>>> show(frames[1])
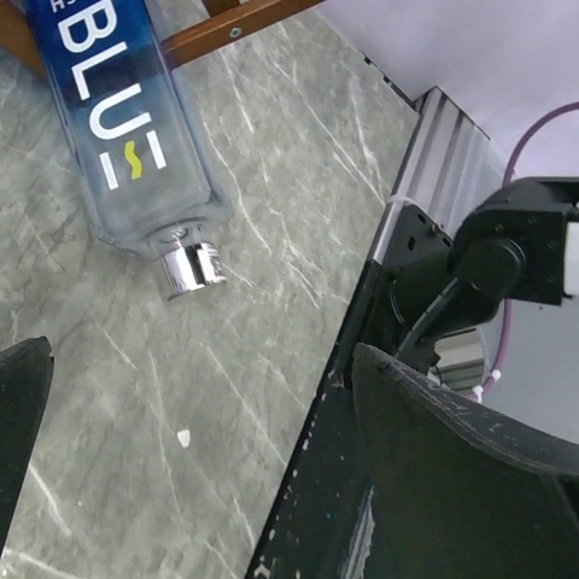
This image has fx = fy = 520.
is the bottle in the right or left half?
Left.
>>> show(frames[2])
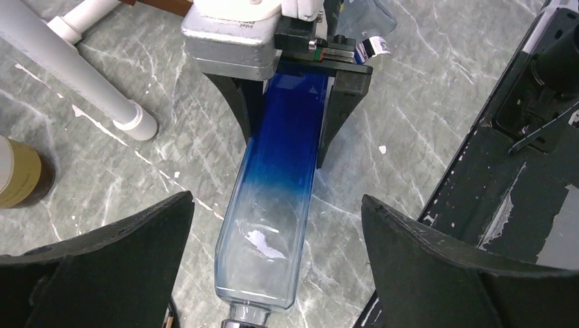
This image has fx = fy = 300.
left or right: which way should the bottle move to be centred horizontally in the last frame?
Right.
